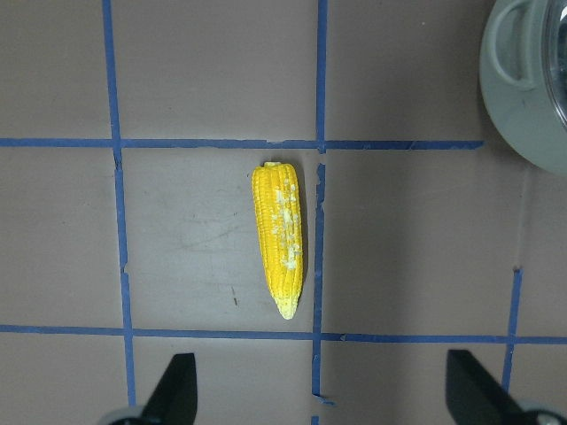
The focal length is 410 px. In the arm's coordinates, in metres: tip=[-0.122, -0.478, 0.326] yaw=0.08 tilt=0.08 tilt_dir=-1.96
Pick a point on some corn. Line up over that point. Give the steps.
Corn: at (275, 181)
Where the gripper would land: (306, 212)
Error right in the picture ≈ -0.035 m
Error up in the picture ≈ 0.042 m
Picture right, in the arm's axes = (cos(yaw), sin(yaw)) = (cos(0.08), sin(0.08)) = (0.997, 0.080)
Picture up, in the arm's axes = (-sin(yaw), cos(yaw)) = (-0.080, 0.997)
Move = error right · picture right + error up · picture up = -0.035 · (0.997, 0.080) + 0.042 · (-0.080, 0.997) = (-0.038, 0.039) m
New position = tip + move = (-0.122, -0.478) + (-0.038, 0.039) = (-0.160, -0.439) m
Distance to move = √((-0.038)² + 0.039²) = 0.054 m
Lined up already (within 0.02 m)? 0.054 ≥ 0.02, so no
